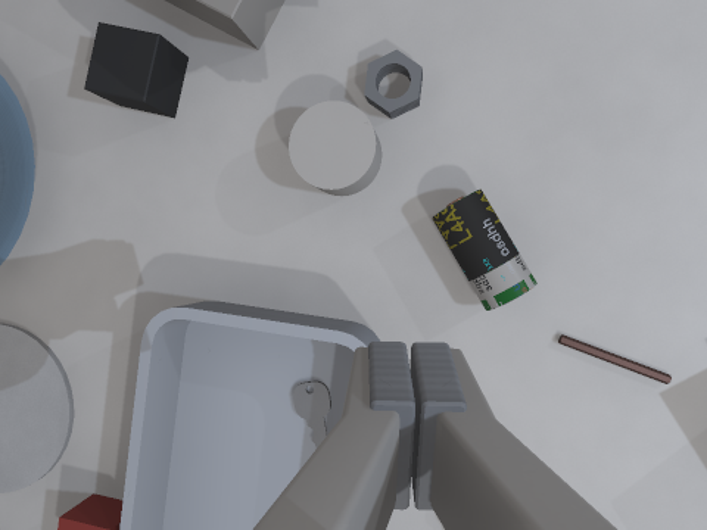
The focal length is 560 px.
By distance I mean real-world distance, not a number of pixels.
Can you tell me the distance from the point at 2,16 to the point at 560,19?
0.973 ft

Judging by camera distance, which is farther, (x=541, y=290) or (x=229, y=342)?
(x=229, y=342)

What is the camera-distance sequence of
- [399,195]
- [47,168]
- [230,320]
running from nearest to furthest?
[230,320] → [399,195] → [47,168]

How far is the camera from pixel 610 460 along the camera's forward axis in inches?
10.40

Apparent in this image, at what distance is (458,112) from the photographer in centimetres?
27.2

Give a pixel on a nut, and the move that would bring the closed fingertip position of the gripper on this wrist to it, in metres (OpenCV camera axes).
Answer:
[385, 69], offset (0.005, -0.118, 0.160)

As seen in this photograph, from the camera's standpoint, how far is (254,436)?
0.940 feet

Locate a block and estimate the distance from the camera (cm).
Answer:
(136,69), 26.2 cm

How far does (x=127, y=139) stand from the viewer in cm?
29.8

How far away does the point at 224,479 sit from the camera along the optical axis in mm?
289

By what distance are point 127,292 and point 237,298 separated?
62 millimetres

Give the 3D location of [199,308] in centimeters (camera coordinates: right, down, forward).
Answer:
(-7.1, 2.0, 25.7)

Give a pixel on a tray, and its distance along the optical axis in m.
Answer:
(227, 411), 0.288 m

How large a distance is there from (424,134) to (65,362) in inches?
9.00

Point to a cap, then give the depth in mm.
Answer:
[335, 147], 252 mm

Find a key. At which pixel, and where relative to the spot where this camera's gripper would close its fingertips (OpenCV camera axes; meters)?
(312, 407), offset (-0.030, 0.047, 0.170)

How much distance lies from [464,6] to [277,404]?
217 millimetres

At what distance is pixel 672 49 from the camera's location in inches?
10.14

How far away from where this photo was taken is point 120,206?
0.299m

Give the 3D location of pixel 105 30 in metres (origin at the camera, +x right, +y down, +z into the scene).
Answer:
(-0.118, -0.112, 0.264)

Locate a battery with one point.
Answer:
[483,251]

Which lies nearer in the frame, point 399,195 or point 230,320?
point 230,320

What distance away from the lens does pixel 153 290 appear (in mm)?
297
